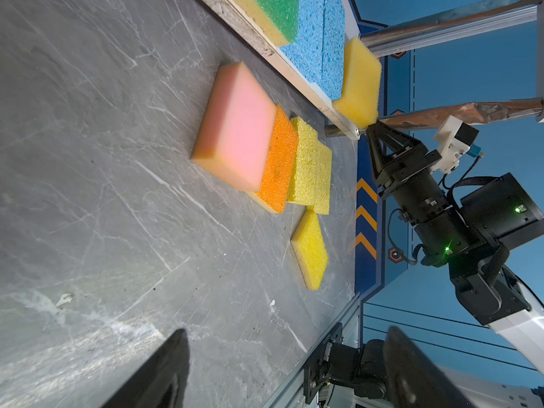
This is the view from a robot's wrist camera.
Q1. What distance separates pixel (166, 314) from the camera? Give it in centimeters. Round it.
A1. 22 cm

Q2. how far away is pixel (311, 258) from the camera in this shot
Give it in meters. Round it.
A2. 0.43 m

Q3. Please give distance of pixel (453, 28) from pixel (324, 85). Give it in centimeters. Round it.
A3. 32 cm

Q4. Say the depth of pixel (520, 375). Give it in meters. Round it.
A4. 0.60 m

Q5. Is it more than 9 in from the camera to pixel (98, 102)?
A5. No

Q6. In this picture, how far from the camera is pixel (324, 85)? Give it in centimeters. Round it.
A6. 30 cm

